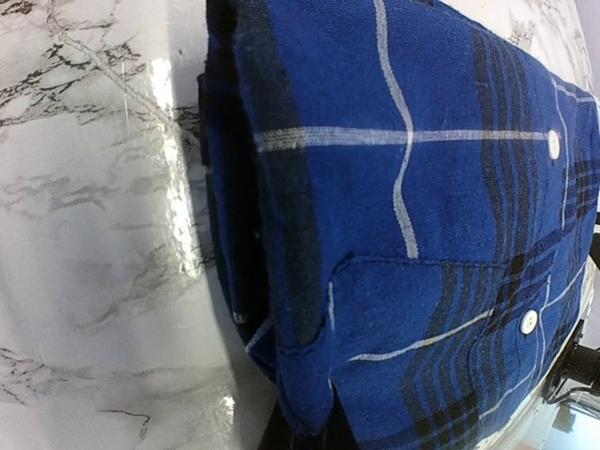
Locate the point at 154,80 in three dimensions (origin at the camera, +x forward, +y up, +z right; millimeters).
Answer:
(72, 41, -41)

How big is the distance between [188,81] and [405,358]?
4.07 inches

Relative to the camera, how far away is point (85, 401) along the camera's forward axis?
70mm

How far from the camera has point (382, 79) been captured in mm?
62

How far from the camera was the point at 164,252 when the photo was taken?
80 millimetres

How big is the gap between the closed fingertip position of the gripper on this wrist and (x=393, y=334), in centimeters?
3.6

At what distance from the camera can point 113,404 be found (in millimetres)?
75

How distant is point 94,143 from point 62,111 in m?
0.013

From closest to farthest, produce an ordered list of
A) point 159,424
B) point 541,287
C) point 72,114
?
point 72,114, point 159,424, point 541,287

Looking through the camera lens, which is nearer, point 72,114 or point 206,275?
point 72,114

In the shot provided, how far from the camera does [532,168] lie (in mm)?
97

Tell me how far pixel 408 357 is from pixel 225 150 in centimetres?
7.9

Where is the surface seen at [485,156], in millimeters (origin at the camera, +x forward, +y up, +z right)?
(82, 22, 54)

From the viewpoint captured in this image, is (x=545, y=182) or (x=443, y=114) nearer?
(x=443, y=114)

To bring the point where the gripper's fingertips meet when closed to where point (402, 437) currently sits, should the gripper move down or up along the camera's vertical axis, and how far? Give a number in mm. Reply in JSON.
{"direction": "down", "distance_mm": 24}

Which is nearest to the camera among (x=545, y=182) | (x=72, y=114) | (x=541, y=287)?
(x=72, y=114)

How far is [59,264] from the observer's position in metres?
0.065

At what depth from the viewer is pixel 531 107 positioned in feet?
0.307

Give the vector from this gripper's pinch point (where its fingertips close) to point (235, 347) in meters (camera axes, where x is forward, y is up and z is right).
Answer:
(0.001, 0.017, -0.023)

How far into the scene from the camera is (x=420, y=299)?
8.1cm

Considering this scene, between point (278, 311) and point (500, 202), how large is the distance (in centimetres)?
7.8

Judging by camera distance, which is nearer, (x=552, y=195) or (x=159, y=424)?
(x=159, y=424)

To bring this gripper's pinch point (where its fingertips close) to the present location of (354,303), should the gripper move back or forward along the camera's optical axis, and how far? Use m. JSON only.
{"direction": "back", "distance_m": 0.020}

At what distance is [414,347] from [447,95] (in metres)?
0.074

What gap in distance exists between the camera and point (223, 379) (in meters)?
0.093

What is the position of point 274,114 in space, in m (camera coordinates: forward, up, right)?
(0.050, 0.019, -0.005)

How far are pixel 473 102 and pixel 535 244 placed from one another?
0.233 feet
